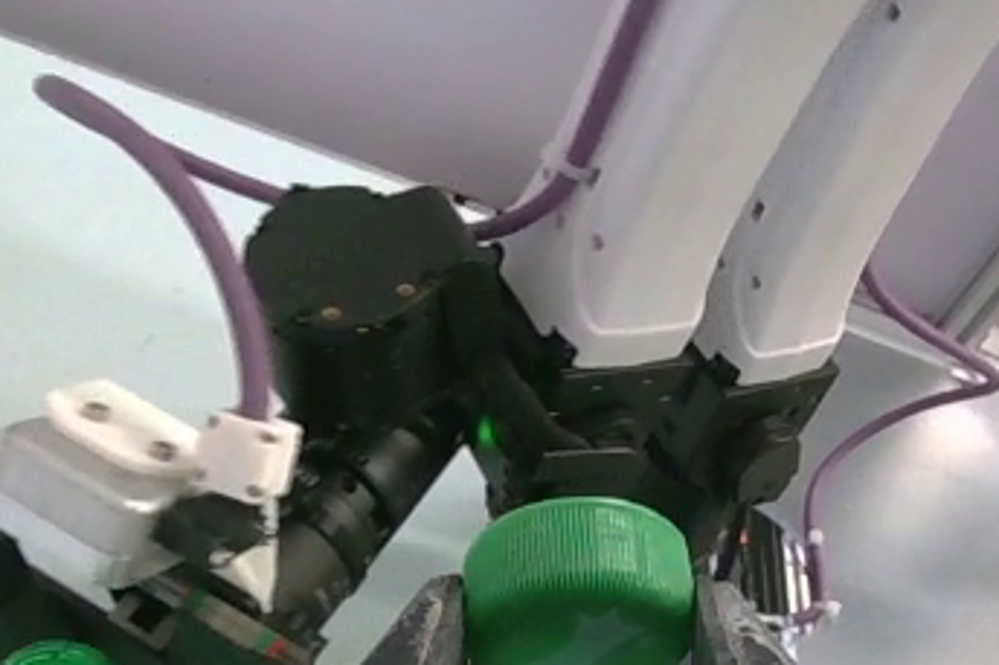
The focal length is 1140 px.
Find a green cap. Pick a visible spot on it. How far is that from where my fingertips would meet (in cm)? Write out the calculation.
Where the fingertips would meet: pixel (585, 605), depth ≈ 14.9 cm
Green cap: pixel (579, 599), depth ≈ 13.2 cm
Ahead = object depth - fingertip depth = 13.2 - 14.9 = -1.7 cm
Right of the fingertips ≈ 0.0 cm
Down from the fingertips ≈ -0.3 cm
Straight-line distance = sqrt(ahead^2 + right^2 + down^2) = sqrt((-1.7)^2 + 0.0^2 + (-0.3)^2) = 1.7 cm
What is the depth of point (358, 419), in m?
0.340
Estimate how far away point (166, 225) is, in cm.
59.4
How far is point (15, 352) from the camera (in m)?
0.498
